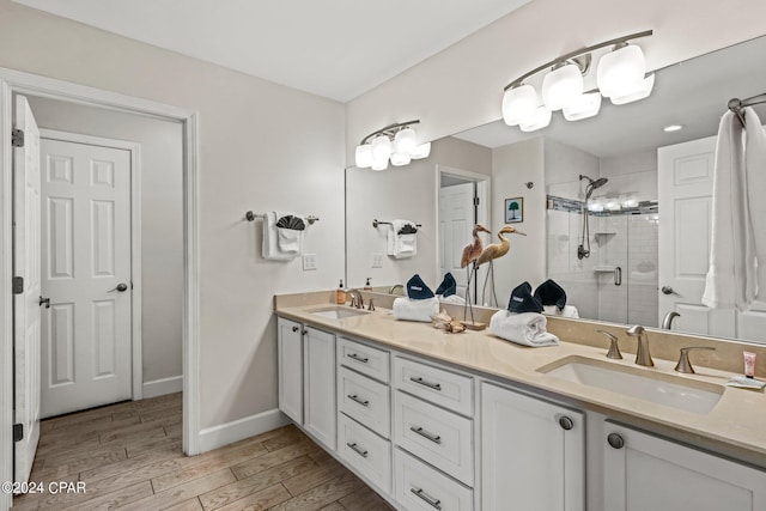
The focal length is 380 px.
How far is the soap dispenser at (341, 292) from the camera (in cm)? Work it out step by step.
Opposite edges: (340, 279), (340, 304)
Actual span ≈ 19.0 cm
Span in the image = 304 − 279 = 25 px
Depth = focal length × actual span / span in the image = 380 × 19.0 / 25 = 288.8 cm
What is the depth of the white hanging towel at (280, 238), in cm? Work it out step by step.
Opposite edges: (277, 212), (277, 260)
Actual span ≈ 31.9 cm
Span in the image = 260 − 212 = 48 px
Depth = focal length × actual span / span in the image = 380 × 31.9 / 48 = 252.5 cm
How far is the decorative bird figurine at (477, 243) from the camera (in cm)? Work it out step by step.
Opposite edges: (482, 225), (462, 268)
Actual span ≈ 25.5 cm
Span in the image = √((482 − 462)² + (268 − 225)²) = 47 px
Depth = focal length × actual span / span in the image = 380 × 25.5 / 47 = 206.2 cm
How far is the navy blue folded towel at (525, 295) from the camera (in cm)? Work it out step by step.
Opposite edges: (506, 308), (543, 308)
Actual span ≈ 16.0 cm
Span in the image = 543 − 506 = 37 px
Depth = focal length × actual span / span in the image = 380 × 16.0 / 37 = 164.3 cm
